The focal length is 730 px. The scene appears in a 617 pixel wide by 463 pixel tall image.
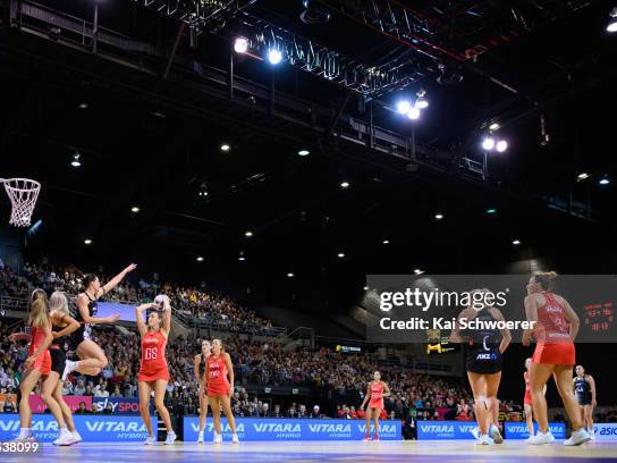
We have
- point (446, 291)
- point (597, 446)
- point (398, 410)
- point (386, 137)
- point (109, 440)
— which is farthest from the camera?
point (446, 291)

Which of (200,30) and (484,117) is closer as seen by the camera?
(200,30)

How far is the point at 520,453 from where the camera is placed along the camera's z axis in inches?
294

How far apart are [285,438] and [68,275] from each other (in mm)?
16114

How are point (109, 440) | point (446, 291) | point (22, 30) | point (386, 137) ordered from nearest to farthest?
point (22, 30)
point (109, 440)
point (386, 137)
point (446, 291)

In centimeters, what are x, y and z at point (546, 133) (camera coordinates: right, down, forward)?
(826, -341, 2536)

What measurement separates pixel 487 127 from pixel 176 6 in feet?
42.3

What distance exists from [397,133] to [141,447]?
56.9 ft

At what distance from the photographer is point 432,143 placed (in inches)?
1083

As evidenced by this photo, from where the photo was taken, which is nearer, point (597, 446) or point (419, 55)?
point (597, 446)

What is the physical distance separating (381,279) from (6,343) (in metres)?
27.7

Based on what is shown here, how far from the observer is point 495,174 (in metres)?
28.9

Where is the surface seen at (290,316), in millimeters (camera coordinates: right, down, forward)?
(-1194, 5737, 49431)

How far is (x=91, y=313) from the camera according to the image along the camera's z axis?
11.3m

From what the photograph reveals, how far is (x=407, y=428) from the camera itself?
2898 centimetres

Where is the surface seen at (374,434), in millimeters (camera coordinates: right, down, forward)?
(2327, 7103, 25562)

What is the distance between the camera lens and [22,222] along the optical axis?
13.1 meters

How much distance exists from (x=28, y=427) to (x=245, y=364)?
2331cm

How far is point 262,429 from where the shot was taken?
78.8 feet

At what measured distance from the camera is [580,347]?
133 feet

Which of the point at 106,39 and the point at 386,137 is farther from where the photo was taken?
the point at 386,137

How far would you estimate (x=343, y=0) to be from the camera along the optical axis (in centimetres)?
1688

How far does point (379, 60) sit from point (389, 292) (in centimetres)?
2848
